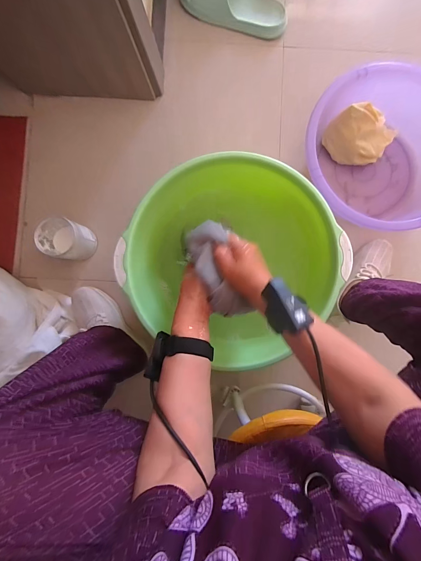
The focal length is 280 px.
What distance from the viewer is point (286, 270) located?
57.4 centimetres

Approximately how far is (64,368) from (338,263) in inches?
18.70

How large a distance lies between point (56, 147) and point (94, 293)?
356mm

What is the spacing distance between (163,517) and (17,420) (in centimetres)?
17.7

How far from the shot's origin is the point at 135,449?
0.352 meters

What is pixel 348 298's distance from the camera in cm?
53.6

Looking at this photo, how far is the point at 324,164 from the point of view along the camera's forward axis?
2.099 feet

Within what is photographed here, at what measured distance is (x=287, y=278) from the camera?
22.66 inches

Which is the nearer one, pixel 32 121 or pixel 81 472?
pixel 81 472

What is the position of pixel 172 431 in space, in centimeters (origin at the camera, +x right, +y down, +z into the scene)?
(-4.2, 17.5, 33.7)

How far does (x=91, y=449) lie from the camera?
0.317m

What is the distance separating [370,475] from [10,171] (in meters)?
0.924

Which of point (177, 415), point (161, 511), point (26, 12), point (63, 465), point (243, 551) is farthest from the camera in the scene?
point (26, 12)

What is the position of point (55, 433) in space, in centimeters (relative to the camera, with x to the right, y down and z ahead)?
(-15.9, 15.8, 31.2)

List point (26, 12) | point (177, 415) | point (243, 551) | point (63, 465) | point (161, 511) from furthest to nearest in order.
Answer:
point (26, 12), point (177, 415), point (63, 465), point (161, 511), point (243, 551)

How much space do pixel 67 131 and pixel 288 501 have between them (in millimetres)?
807

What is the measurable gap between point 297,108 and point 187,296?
551 millimetres

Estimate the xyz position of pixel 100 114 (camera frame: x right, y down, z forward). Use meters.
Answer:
(-0.261, -0.401, 0.686)

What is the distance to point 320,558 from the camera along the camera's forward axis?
0.185 meters

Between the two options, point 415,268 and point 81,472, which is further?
point 415,268

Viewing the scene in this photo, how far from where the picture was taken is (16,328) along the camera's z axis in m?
0.590

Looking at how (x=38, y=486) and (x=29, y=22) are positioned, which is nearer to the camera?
(x=38, y=486)

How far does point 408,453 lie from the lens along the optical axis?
22.5cm
